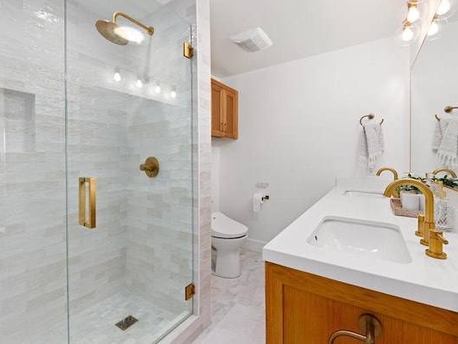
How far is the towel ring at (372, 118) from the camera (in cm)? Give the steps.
Edge pixels: (359, 120), (384, 119)
Real size ≈ 25.4 cm
Apparent size = √((384 - 359)² + (120 - 119)²) = 25 px
Focal length ≈ 200 px
Distance from the camera = focal length × real size / apparent size = 200 × 25.4 / 25 = 203.2 cm
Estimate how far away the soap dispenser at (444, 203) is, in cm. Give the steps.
Edge pixels: (442, 183), (443, 231)
Real size ≈ 20.0 cm
Apparent size = √((443 - 442)² + (231 - 183)²) = 48 px
Distance from the camera = focal length × real size / apparent size = 200 × 20.0 / 48 = 83.3 cm
